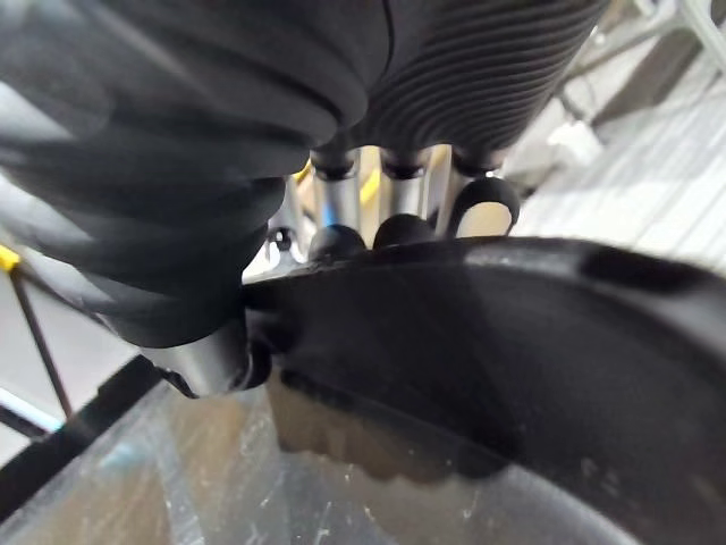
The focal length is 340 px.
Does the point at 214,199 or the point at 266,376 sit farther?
the point at 266,376

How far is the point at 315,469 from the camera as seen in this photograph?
0.271 feet

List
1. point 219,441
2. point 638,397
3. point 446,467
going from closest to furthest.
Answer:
point 638,397 < point 446,467 < point 219,441

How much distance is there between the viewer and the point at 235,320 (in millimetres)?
80

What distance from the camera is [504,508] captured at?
6.2 cm

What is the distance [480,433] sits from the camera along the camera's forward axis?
6.6 centimetres

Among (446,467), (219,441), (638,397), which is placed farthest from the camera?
(219,441)

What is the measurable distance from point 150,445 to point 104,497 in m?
0.03

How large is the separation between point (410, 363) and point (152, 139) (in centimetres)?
5.5

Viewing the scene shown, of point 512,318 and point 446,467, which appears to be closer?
point 512,318

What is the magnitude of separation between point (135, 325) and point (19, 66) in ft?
0.14

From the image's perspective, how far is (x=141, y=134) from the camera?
43mm

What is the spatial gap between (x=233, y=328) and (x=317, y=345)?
20mm

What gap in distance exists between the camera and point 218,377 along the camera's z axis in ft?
0.27

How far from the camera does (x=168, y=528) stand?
9.0 cm

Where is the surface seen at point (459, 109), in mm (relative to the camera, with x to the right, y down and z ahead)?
(23, -39, 76)

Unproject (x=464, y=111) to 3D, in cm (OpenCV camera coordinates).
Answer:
(2.5, -3.9, 7.7)

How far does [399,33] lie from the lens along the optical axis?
5.2 centimetres

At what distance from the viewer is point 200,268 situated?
0.201 feet

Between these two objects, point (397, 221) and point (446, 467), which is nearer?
point (446, 467)

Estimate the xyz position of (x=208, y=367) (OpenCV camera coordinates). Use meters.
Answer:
(-0.034, 0.019, 0.080)

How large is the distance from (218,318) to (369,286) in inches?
1.39

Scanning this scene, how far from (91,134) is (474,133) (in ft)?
0.26
